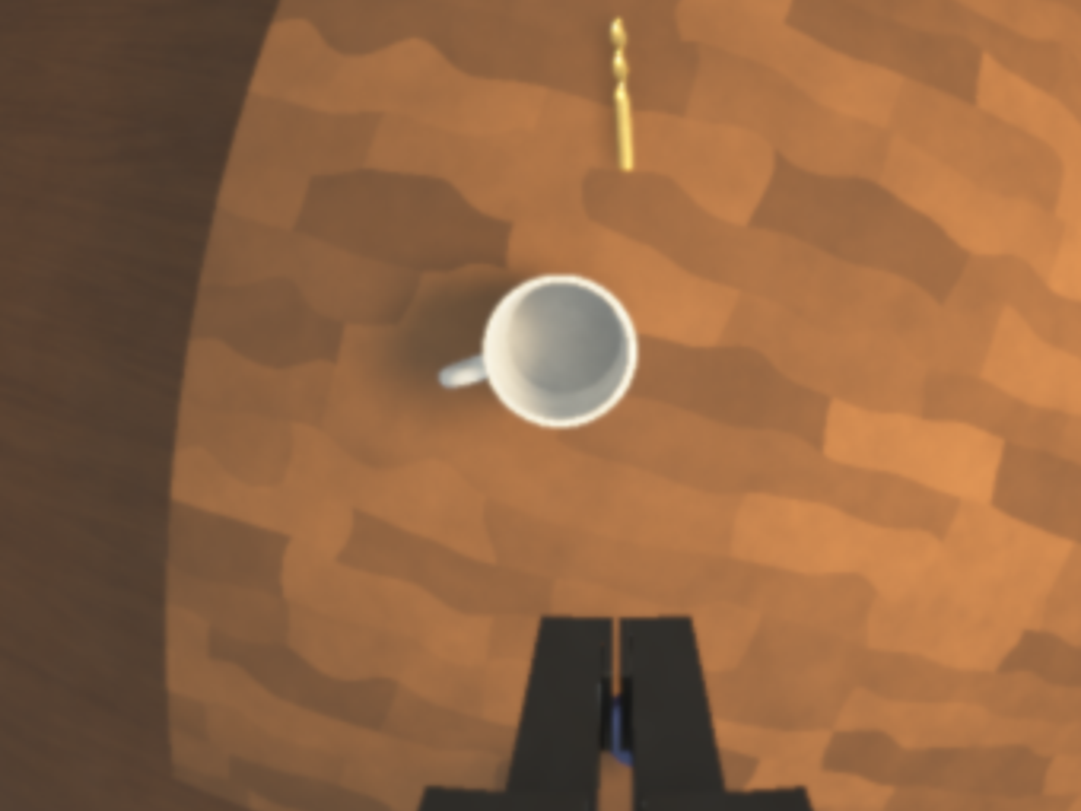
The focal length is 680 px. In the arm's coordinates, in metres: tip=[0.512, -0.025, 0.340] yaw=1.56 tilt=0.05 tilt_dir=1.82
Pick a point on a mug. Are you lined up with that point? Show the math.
Mug: pixel (554, 351)
Where the gripper would land: (592, 390)
Gap right in the image ≈ -0.025 m
Gap up in the image ≈ 0.029 m
Image right, in the arm's axes = (cos(yaw), sin(yaw)) = (cos(1.56), sin(1.56)) = (0.011, 1.000)
Image up, in the arm's axes = (-sin(yaw), cos(yaw)) = (-1.000, 0.011)
Move = gap right × image right + gap up × image up = -0.025 × (0.011, 1.000) + 0.029 × (-1.000, 0.011) = (-0.029, -0.025) m
New position = tip + move = (0.512, -0.025) + (-0.029, -0.025) = (0.483, -0.050) m
Length of the move = √((-0.029)² + (-0.025)²) = 0.038 m
Lined up (within 0.02 m)? 0.038 ≥ 0.02, so no
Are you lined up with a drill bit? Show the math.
Drill bit: pixel (621, 103)
Where the gripper would land: (592, 390)
Gap right in the image ≈ 0.022 m
Gap up in the image ≈ 0.199 m
Image right, in the arm's axes = (cos(yaw), sin(yaw)) = (cos(1.56), sin(1.56)) = (0.011, 1.000)
Image up, in the arm's axes = (-sin(yaw), cos(yaw)) = (-1.000, 0.011)
Move = gap right × image right + gap up × image up = 0.022 × (0.011, 1.000) + 0.199 × (-1.000, 0.011) = (-0.199, 0.024) m
New position = tip + move = (0.512, -0.025) + (-0.199, 0.024) = (0.313, -0.001) m
Length of the move = √((-0.199)² + 0.024²) = 0.200 m
Lined up (within 0.02 m)? 0.200 ≥ 0.02, so no
